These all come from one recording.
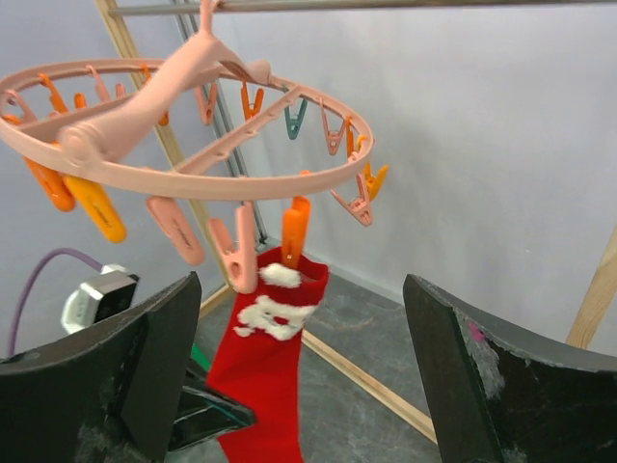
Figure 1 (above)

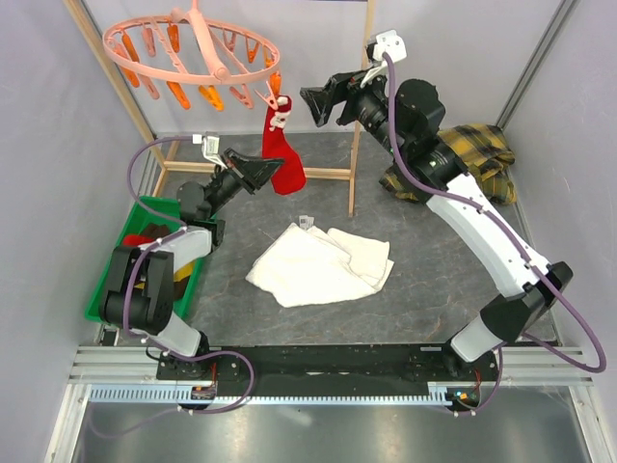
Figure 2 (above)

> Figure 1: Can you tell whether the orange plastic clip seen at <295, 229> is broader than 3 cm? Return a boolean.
false
